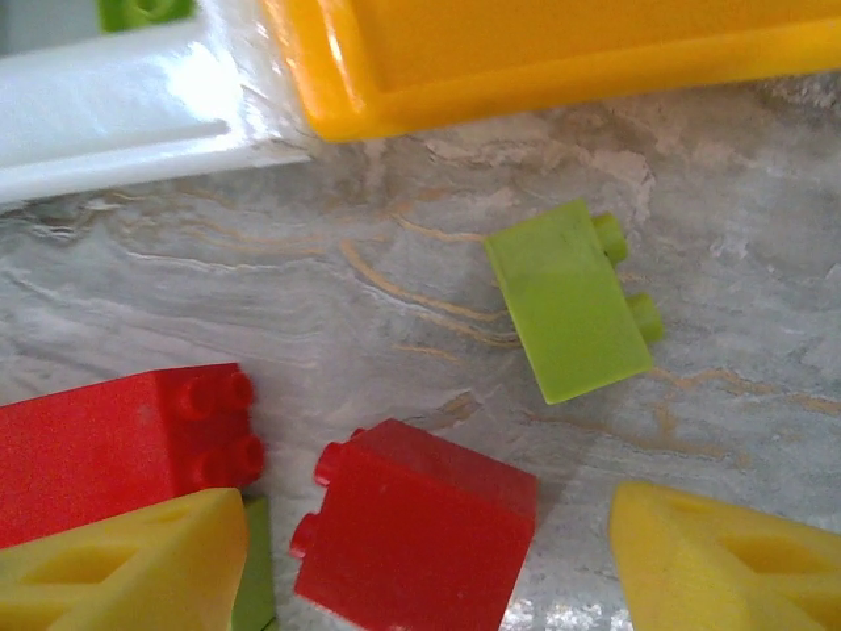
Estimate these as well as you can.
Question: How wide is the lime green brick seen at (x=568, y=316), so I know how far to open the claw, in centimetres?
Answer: 1.9 centimetres

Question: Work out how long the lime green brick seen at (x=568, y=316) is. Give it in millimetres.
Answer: 31 millimetres

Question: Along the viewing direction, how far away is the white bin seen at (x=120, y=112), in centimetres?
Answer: 10.3 centimetres

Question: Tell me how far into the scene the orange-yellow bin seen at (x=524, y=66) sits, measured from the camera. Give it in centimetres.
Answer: 8.7 centimetres

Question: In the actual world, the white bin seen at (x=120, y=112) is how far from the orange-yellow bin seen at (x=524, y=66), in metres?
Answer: 0.080 metres

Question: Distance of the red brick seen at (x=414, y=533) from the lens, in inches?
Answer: 3.7 inches

